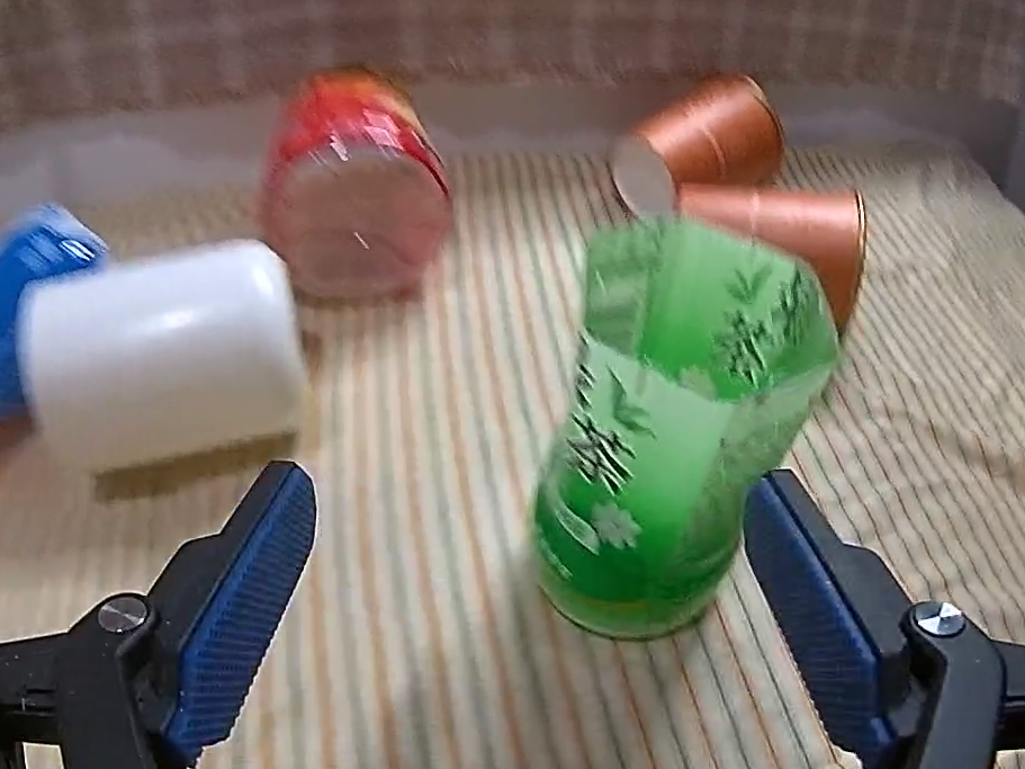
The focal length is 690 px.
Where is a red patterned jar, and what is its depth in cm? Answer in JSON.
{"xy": [352, 193], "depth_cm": 27.9}
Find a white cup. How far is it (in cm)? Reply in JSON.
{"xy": [161, 350], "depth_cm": 20.5}
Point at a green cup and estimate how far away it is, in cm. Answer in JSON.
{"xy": [679, 429], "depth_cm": 13.6}
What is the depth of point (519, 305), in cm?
32.5
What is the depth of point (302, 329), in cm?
30.3
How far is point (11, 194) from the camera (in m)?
0.350
